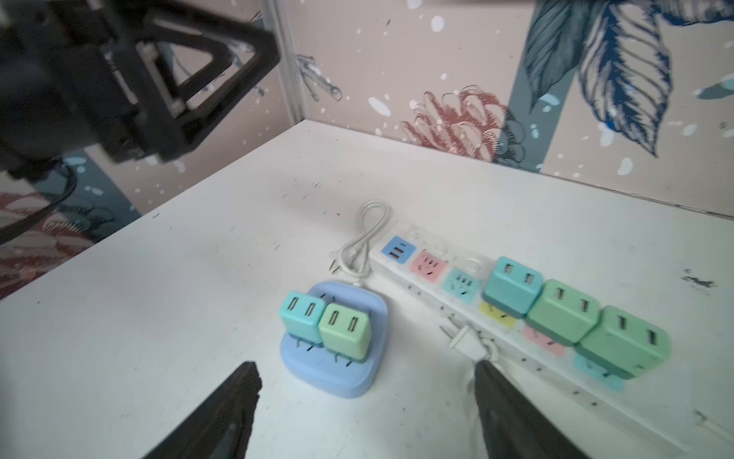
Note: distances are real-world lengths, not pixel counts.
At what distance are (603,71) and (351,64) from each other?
1.535 feet

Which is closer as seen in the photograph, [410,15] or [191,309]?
[191,309]

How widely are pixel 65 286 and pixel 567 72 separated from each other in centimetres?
81.9

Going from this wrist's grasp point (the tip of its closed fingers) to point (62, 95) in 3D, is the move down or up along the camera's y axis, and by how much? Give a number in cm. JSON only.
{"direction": "up", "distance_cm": 10.3}

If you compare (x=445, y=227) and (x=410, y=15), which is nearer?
(x=445, y=227)

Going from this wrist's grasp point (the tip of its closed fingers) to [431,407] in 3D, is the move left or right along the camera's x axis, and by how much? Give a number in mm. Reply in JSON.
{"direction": "right", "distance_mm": 62}

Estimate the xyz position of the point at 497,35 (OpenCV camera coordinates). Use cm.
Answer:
(22.1, -29.7, 43.1)

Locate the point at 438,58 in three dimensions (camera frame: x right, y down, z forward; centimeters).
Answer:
(14.1, -30.2, 49.9)

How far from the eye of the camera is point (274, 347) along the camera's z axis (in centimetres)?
28.9

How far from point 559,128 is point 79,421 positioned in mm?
736

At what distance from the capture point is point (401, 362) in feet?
0.876

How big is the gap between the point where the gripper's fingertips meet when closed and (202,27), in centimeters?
16.2

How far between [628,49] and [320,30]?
1.854 ft

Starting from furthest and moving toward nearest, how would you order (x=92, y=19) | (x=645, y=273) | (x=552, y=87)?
(x=552, y=87) > (x=645, y=273) > (x=92, y=19)

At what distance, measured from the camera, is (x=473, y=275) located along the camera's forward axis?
11.74 inches

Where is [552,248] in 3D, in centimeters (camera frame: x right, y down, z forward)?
(25.5, 3.0, 35.1)

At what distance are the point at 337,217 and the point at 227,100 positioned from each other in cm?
29.7

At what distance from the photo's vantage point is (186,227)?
44.5 cm

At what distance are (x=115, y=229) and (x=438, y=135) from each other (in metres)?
0.695

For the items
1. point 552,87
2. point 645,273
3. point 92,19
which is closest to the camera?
point 92,19

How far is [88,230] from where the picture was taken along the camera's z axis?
0.480m

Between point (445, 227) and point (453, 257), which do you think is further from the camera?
point (445, 227)

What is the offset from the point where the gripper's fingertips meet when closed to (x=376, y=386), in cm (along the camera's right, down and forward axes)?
(1.1, 9.7, 15.9)

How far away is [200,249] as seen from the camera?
405 mm

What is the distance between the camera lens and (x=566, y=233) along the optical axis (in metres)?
0.366

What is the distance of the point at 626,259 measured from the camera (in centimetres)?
32.9

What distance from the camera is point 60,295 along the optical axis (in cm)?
36.3
